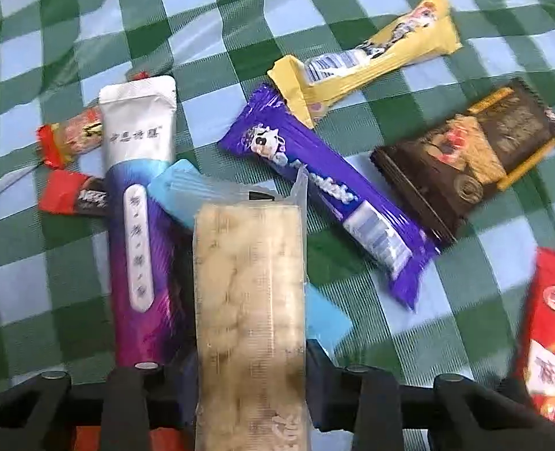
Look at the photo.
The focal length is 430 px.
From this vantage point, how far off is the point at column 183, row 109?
20.8 cm
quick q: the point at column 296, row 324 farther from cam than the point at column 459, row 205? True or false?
false
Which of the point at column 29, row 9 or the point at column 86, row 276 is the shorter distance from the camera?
the point at column 86, row 276
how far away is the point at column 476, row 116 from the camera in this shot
18.9 cm
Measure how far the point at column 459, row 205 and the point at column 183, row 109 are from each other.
13.9 cm
